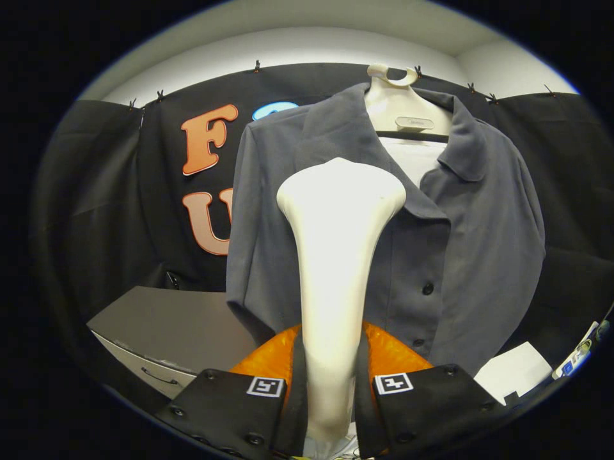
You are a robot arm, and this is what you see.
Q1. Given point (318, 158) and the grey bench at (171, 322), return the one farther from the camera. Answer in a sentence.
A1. I think the grey bench at (171, 322).

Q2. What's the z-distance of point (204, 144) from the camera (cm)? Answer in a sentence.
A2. It's roughly 79.0 cm from the lens.

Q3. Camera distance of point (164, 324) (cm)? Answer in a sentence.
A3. It's about 35.8 cm away.

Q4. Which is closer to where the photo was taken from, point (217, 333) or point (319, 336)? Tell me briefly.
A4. Point (319, 336), by the look of it.

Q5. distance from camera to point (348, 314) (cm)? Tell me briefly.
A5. Somewhere near 10.3 cm.

